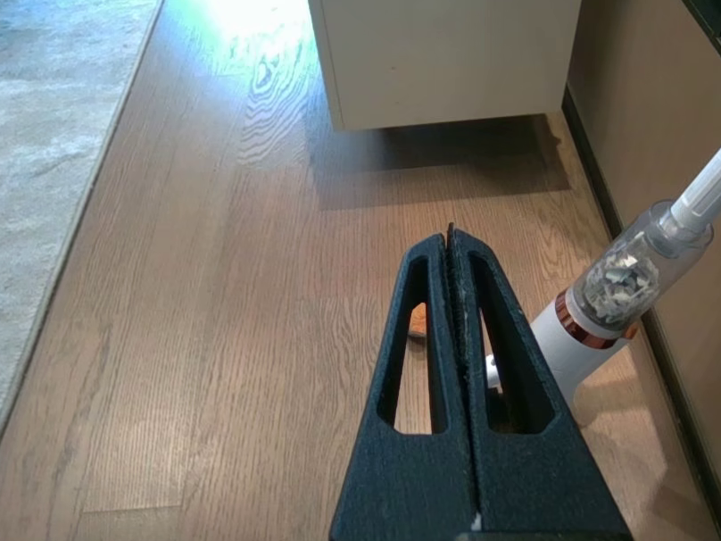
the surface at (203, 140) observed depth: 115 cm
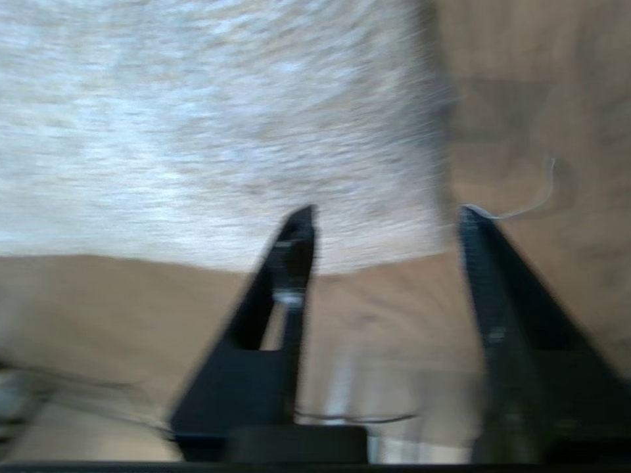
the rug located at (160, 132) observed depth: 20 cm
